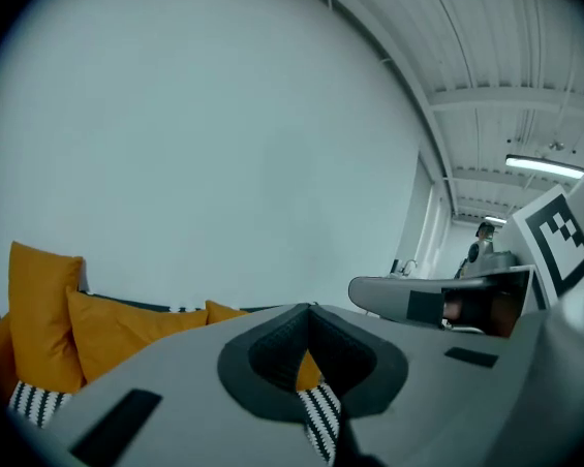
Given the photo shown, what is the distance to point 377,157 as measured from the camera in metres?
0.95

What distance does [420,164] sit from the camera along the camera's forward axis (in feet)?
5.72

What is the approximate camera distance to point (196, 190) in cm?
51.0

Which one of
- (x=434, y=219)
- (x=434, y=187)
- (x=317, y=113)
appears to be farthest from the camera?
(x=434, y=219)

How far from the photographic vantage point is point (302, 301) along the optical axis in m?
0.89

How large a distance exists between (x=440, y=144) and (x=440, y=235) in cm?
286.6

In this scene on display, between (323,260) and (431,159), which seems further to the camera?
(431,159)

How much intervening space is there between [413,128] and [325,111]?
4.391 ft

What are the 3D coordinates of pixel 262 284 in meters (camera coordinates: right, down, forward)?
(-0.146, 0.246, 0.731)

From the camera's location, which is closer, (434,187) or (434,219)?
(434,187)

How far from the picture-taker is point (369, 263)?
119.9 cm

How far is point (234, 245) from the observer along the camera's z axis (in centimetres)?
62.6

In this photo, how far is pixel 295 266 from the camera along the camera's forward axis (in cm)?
80.7

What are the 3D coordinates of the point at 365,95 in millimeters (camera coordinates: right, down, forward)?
(476, -935, 766)

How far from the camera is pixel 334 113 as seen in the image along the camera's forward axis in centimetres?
69.7

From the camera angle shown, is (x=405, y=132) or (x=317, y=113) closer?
(x=317, y=113)

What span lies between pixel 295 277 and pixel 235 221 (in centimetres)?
43.1

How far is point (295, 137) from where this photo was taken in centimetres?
63.9

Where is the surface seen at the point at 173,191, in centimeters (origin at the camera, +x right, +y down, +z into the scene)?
(-41.6, -14.1, 46.9)

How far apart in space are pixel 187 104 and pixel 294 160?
1.582 feet

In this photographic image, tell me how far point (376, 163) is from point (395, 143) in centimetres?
38.6

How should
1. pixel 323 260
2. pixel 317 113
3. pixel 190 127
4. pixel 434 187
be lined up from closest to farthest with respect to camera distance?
pixel 190 127
pixel 317 113
pixel 323 260
pixel 434 187

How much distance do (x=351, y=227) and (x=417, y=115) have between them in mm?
1702
